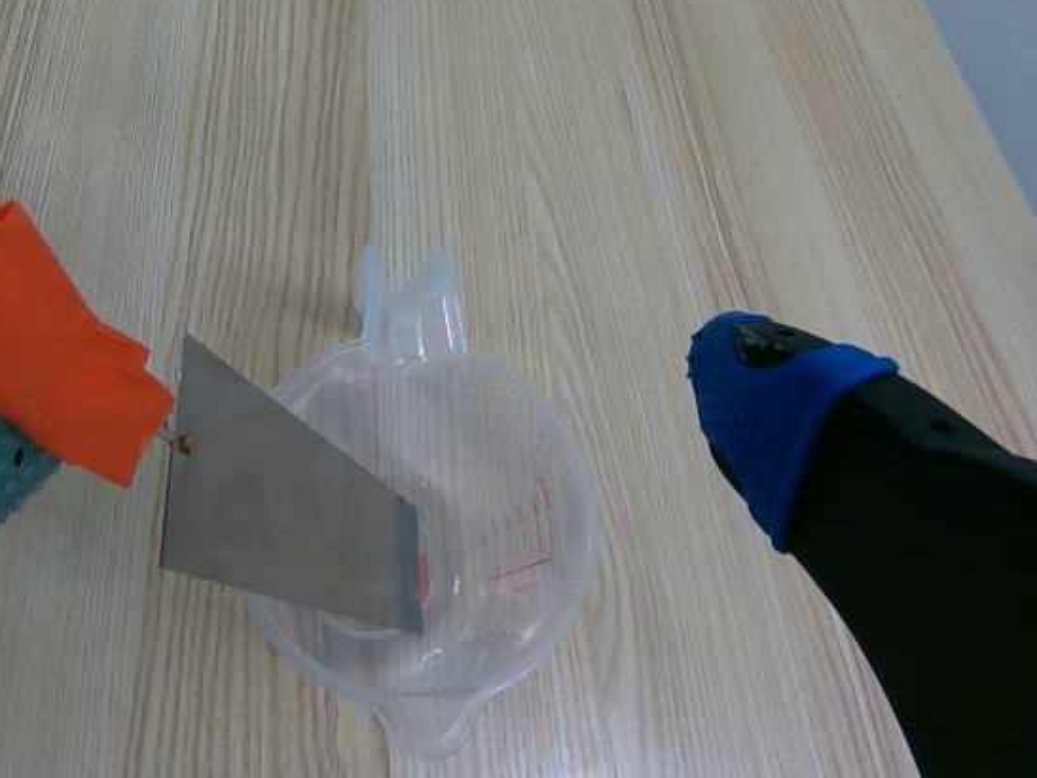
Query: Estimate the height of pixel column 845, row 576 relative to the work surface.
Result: Relative to the work surface, the height of pixel column 845, row 576 is 19.2 cm.
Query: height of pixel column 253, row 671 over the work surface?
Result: Relative to the work surface, the height of pixel column 253, row 671 is 0.0 cm.
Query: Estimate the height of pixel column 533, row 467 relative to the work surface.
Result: Relative to the work surface, the height of pixel column 533, row 467 is 6.8 cm.
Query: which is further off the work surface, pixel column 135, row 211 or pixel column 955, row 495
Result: Of pixel column 135, row 211 and pixel column 955, row 495, pixel column 955, row 495 is higher.
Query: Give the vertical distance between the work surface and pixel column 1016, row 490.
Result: Measured up from the work surface, pixel column 1016, row 490 is at 21.8 cm.
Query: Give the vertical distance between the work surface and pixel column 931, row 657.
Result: Measured up from the work surface, pixel column 931, row 657 is at 20.1 cm.
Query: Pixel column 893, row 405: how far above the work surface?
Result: Relative to the work surface, the height of pixel column 893, row 405 is 20.6 cm.
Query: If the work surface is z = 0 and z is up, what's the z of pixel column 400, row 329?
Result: Pixel column 400, row 329 is 7.7 cm above the work surface.
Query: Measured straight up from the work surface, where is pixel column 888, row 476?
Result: Pixel column 888, row 476 is 20.4 cm above the work surface.
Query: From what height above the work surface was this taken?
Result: The lens's height over the work surface is 26.8 cm.
